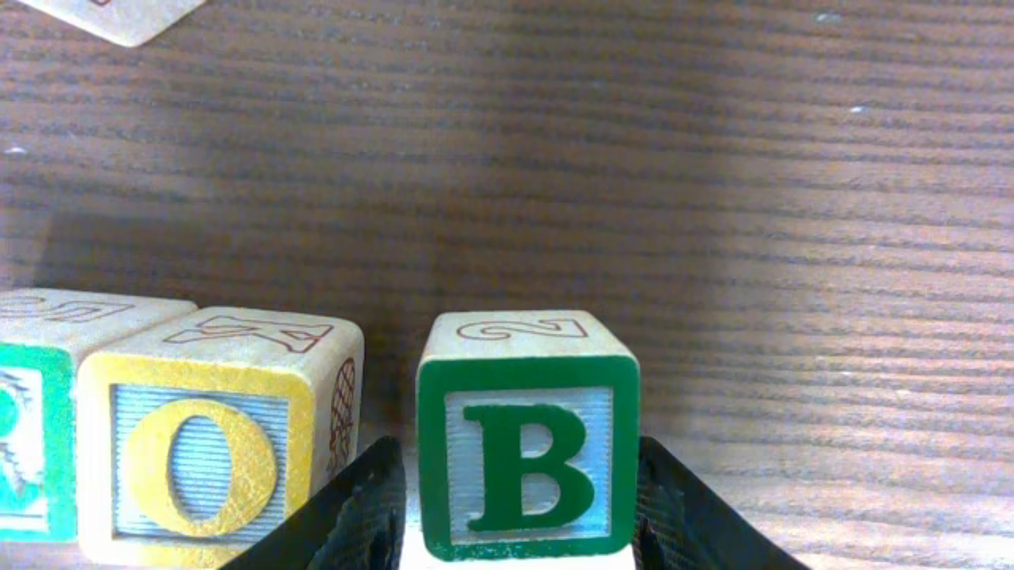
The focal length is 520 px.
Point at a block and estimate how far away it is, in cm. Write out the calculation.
Location: (529, 374)
Opposite edges: (419, 437), (636, 432)
Apparent size = sqrt((636 - 419)^2 + (437 - 432)^2) = 217 px
Real size ≈ 3.0 cm
Depth = focal length * real size / apparent size = 520 * 3.0 / 217 = 7.2 cm
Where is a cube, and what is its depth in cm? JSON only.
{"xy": [57, 323], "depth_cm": 7.4}
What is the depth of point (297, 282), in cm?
9.4
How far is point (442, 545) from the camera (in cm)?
7.1
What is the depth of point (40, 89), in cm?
8.6
